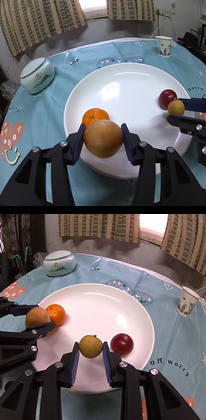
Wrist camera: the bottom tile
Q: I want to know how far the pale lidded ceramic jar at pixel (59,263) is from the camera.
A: 32.6 cm
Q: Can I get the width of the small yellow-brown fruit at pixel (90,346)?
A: 2.5 cm
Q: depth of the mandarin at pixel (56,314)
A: 19.2 cm
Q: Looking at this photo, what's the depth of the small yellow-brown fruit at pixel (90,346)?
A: 10.3 cm
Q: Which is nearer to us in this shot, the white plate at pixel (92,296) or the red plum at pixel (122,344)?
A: the red plum
